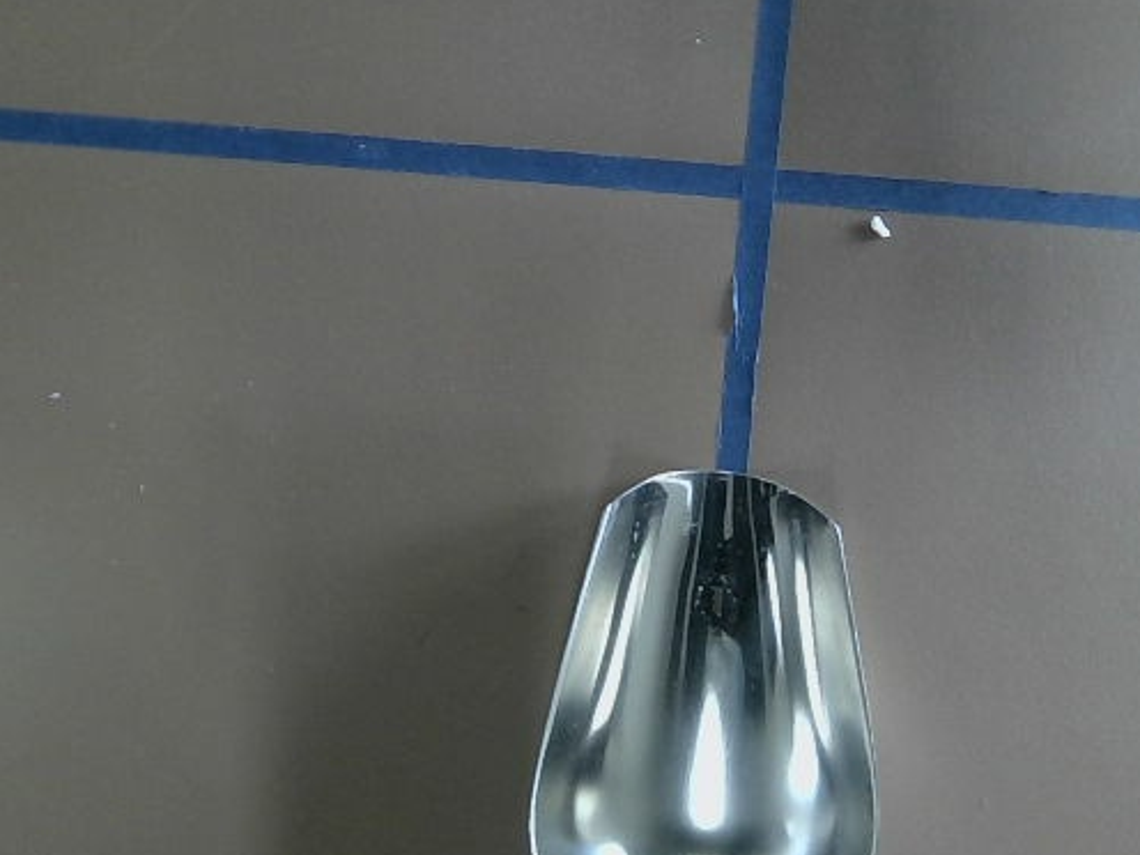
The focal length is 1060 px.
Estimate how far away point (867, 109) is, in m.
0.325
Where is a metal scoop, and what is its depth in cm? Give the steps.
Position in the image: (706, 757)
Edges: (545, 737), (872, 737)
Size in the image = 872 - 545 = 327 px
True size ≈ 9.7 cm
Depth = focal length × true size / size in the image = 1060 × 9.7 / 327 = 31.4 cm
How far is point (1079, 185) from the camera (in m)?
0.324
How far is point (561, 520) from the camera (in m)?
0.333
